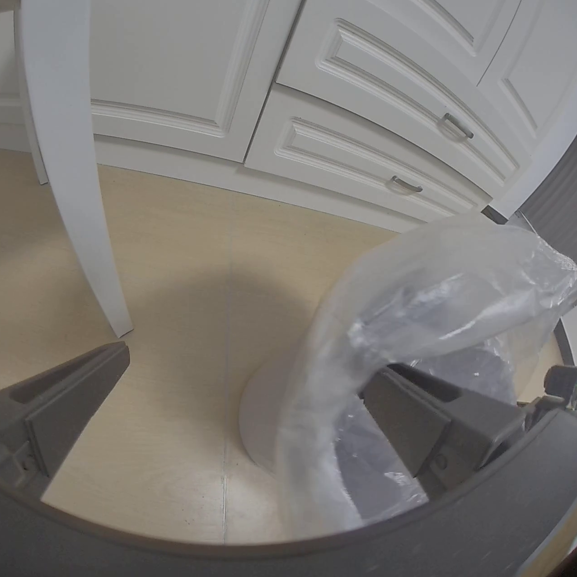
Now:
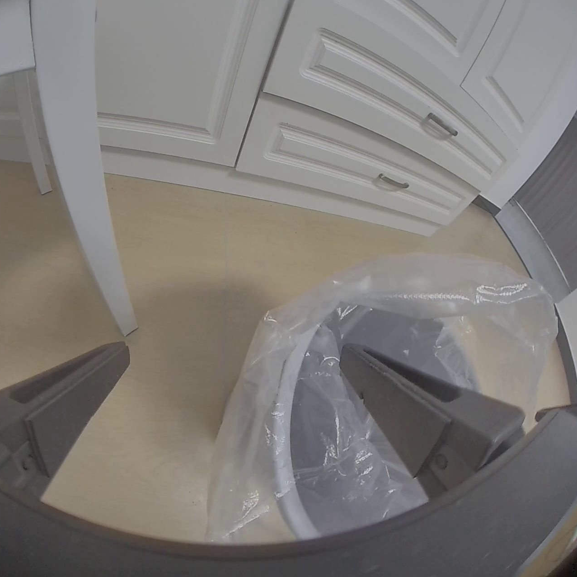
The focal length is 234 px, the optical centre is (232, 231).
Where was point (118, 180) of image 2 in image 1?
[121, 174]
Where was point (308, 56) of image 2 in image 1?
[324, 47]
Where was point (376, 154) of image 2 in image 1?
[390, 154]
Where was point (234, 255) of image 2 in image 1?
[240, 254]
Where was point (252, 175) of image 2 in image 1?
[261, 173]
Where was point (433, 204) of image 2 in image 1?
[446, 210]
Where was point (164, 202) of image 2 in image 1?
[168, 197]
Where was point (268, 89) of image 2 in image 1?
[281, 80]
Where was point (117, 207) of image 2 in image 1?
[118, 200]
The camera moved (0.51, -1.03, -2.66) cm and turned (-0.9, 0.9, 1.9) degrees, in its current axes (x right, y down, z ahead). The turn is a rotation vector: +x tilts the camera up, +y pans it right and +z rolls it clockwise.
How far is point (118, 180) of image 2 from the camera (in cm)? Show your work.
Match in image 1: (121, 174)
Lens distortion: too large to triangulate
Depth ≈ 51.3 cm
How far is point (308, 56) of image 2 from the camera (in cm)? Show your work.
Match in image 1: (324, 47)
Lens distortion: too large to triangulate
Depth ≈ 31.5 cm
